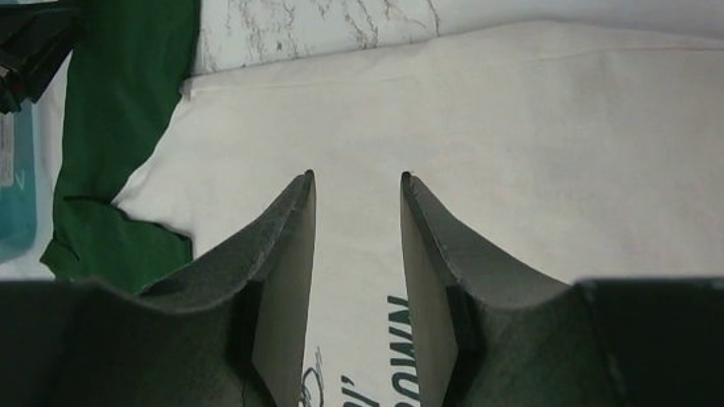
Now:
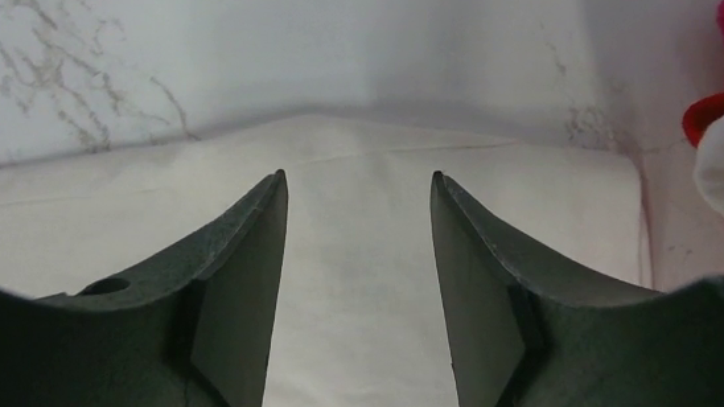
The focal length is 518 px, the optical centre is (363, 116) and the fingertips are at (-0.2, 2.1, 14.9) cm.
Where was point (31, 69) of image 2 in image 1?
out of view
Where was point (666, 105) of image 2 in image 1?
out of view
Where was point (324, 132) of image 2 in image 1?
[552, 32]
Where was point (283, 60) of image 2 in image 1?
out of view
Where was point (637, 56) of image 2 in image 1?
out of view
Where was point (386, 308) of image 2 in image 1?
[589, 214]
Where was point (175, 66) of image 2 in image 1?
out of view
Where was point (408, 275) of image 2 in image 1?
[616, 182]
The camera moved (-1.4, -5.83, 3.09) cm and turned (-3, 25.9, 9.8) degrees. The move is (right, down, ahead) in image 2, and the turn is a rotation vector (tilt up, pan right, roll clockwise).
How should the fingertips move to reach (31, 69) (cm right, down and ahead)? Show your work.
In image 1: out of view, so can't triangulate
Depth ≈ 22.9 cm
Right of the camera ≈ -14.9 cm
Down from the camera ≈ -2.1 cm
From the fingertips = (right, down, depth) - fingertips = (-14.9, -2.1, 22.9) - (-0.2, 2.1, 14.9) = (-14.7, -4.2, 8.0) cm
Between the fingers? no
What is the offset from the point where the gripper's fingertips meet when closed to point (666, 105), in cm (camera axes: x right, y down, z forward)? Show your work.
In image 1: out of view, so can't triangulate
Depth ≈ 18.3 cm
Right of the camera = (x - centre x) * depth / focal length = (666 - 363) * 18.3 / 518 = 10.7 cm
Down from the camera = (y - centre y) * depth / focal length = (105 - 116) * 18.3 / 518 = -0.4 cm
From the fingertips = (right, down, depth) - fingertips = (10.7, -0.4, 18.3) - (-0.2, 2.1, 14.9) = (10.9, -2.5, 3.4) cm
Between the fingers? no
